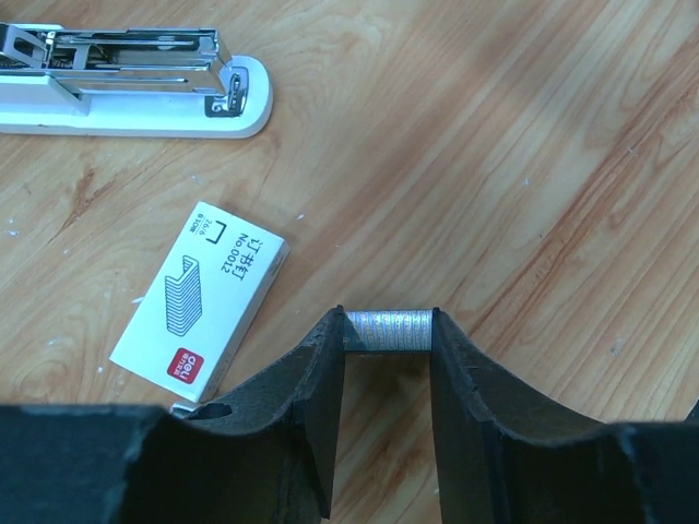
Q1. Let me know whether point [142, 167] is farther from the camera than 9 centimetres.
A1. Yes

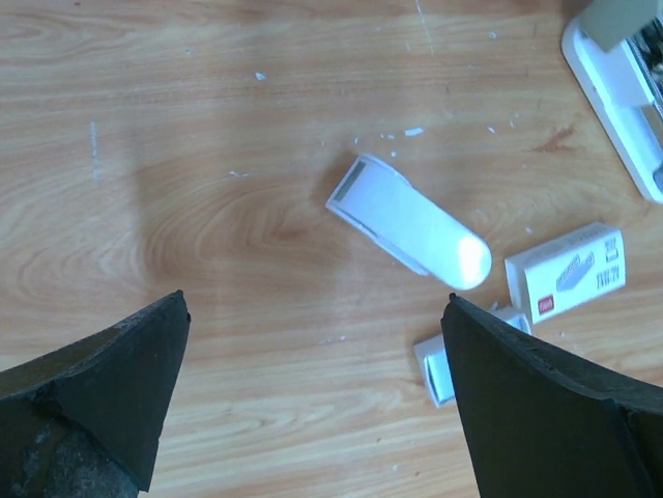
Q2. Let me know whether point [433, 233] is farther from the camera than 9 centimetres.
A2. Yes

